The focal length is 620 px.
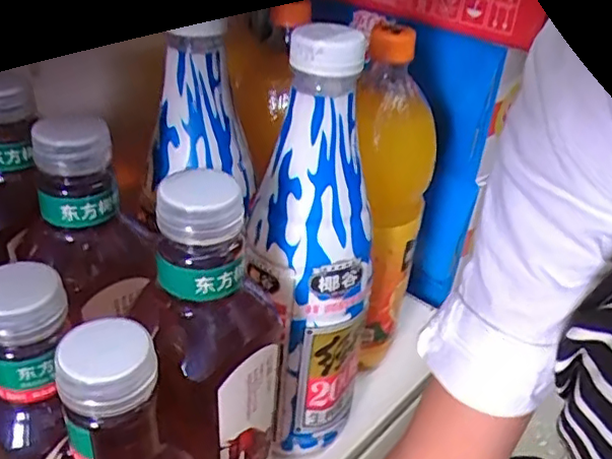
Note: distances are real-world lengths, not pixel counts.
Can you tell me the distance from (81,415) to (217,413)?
0.083m

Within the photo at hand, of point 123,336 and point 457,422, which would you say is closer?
point 123,336

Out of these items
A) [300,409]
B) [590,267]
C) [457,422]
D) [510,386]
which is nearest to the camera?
[590,267]

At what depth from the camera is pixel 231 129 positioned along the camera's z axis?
39.8cm

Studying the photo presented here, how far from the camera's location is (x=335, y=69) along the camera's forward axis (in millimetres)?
321

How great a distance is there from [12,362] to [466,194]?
405 mm

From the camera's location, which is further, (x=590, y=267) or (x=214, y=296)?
(x=214, y=296)

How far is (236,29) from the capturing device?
414mm

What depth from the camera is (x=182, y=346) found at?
31.0 cm

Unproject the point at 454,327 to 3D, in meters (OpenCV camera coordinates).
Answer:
(0.071, 0.047, 0.295)

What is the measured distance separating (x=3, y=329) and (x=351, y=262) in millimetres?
190

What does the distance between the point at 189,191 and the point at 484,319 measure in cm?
14.6

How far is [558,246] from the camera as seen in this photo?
254 millimetres

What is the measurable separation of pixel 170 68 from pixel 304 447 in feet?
0.908

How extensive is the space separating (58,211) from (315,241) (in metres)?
0.143

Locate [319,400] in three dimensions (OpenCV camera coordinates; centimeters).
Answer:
(0.9, 11.6, 42.1)

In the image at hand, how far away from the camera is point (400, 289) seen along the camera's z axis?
1.605 feet

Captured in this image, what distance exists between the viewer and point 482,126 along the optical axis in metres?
0.524

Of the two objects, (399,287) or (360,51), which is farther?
(399,287)

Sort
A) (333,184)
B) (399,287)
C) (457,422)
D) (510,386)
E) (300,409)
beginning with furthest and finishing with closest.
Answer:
1. (399,287)
2. (300,409)
3. (333,184)
4. (457,422)
5. (510,386)

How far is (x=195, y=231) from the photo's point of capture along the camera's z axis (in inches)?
11.12

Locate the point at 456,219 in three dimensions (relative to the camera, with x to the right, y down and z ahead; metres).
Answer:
(0.139, -0.009, 0.573)

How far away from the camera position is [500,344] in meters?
0.276
